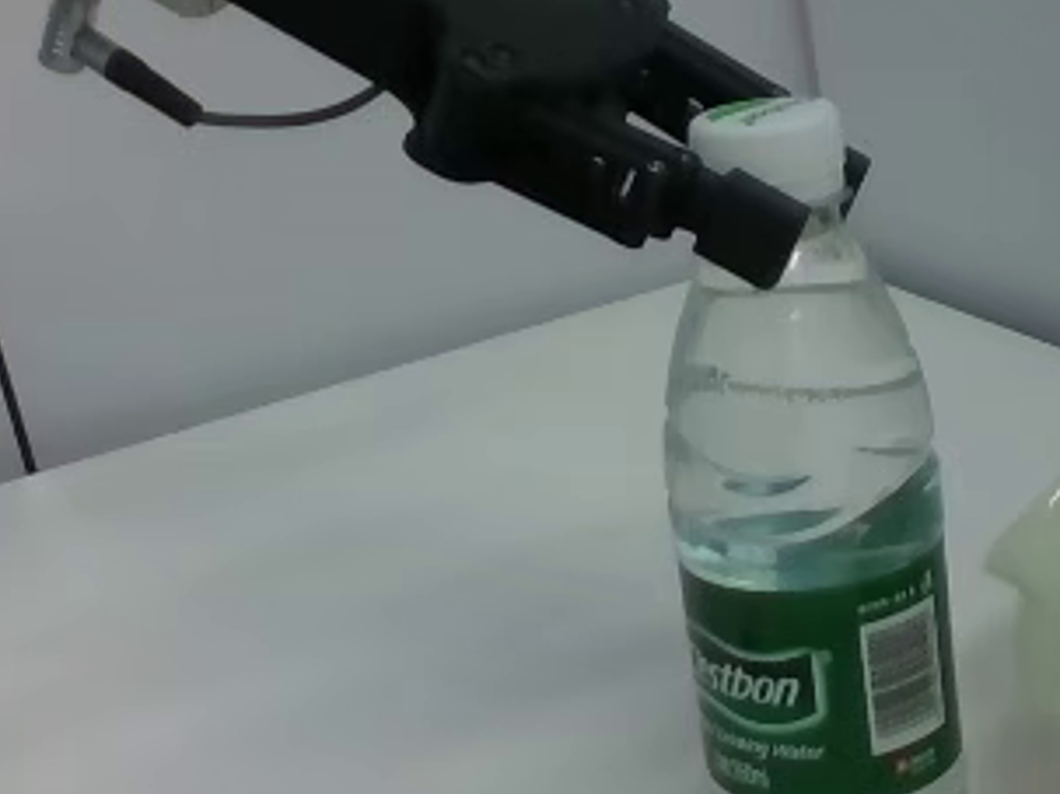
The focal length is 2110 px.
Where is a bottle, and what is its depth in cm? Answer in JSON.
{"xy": [802, 435], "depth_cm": 43.6}
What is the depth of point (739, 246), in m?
0.421
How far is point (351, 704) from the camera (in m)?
0.625
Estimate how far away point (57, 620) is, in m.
0.718
